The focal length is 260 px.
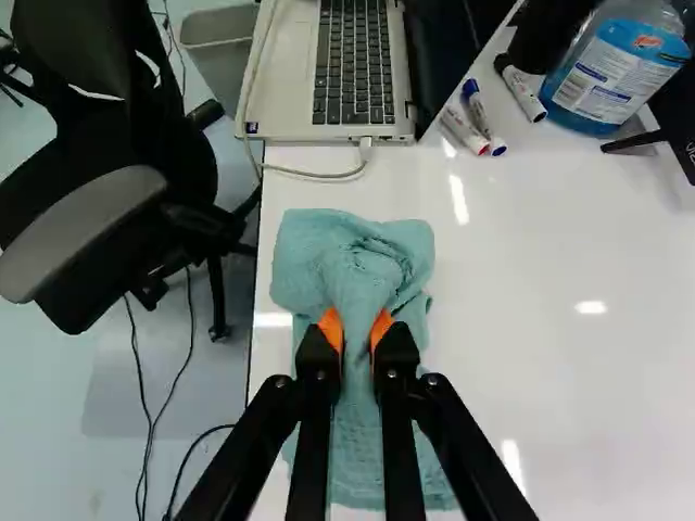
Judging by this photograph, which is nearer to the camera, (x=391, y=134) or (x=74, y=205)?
(x=391, y=134)

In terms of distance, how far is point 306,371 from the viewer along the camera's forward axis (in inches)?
4.74

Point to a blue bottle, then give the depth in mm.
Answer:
[614,71], 260 mm

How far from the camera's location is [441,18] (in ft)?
0.929

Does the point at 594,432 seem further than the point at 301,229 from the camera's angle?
Yes

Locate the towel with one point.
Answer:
(354, 262)

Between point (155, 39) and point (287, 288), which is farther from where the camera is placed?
point (155, 39)

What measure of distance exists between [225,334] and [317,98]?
89.4cm

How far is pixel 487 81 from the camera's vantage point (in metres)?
0.359

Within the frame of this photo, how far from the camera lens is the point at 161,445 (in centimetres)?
88.1

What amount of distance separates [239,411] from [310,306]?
95.0 centimetres

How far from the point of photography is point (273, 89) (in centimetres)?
33.4

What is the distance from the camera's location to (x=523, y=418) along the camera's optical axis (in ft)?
0.726

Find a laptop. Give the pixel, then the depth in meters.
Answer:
[354,75], 0.344 meters

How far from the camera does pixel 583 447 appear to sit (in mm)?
214

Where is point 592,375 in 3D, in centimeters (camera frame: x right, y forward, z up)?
(21.5, 23.4, -9.5)

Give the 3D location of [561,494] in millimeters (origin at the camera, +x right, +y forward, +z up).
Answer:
(165, 203, -181)

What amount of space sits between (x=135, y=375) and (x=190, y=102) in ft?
4.622

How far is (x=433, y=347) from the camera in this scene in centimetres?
24.0

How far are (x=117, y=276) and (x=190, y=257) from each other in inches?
5.56
